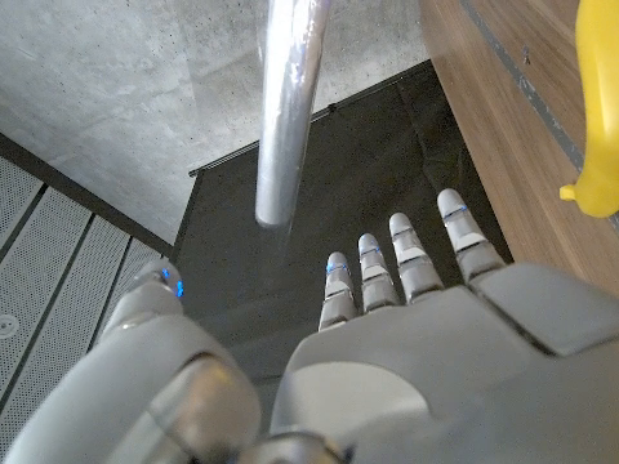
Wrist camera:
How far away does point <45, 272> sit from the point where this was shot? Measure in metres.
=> 1.259 metres
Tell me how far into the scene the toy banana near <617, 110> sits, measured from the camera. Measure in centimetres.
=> 16.8 centimetres
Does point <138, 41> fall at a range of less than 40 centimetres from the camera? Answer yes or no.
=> no
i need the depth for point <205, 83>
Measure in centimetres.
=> 103.9 centimetres
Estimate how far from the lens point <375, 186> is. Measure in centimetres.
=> 70.8 centimetres
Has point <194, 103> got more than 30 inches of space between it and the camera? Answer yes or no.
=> yes
